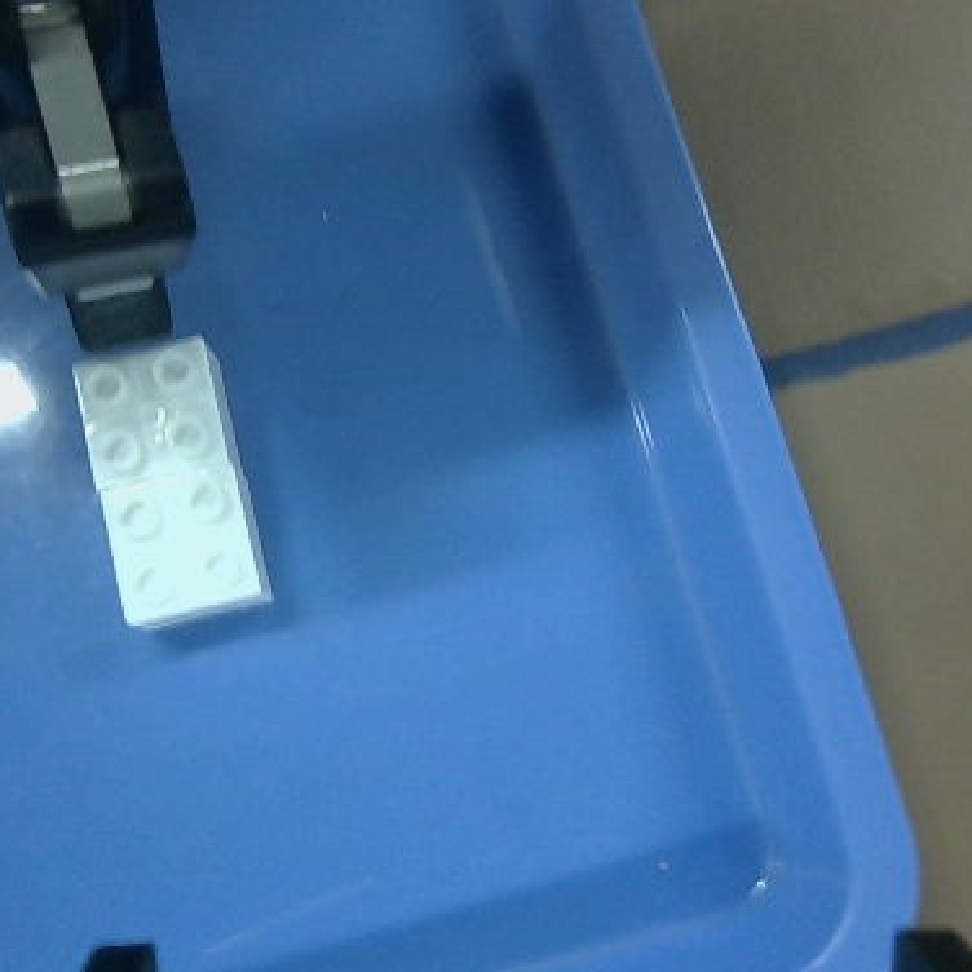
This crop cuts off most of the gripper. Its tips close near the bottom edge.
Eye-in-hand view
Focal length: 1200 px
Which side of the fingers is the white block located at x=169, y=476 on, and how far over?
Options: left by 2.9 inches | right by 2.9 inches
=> left by 2.9 inches
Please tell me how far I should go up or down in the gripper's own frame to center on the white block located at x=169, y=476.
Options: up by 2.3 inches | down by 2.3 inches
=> up by 2.3 inches
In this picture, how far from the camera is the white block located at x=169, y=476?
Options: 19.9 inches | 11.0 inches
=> 11.0 inches
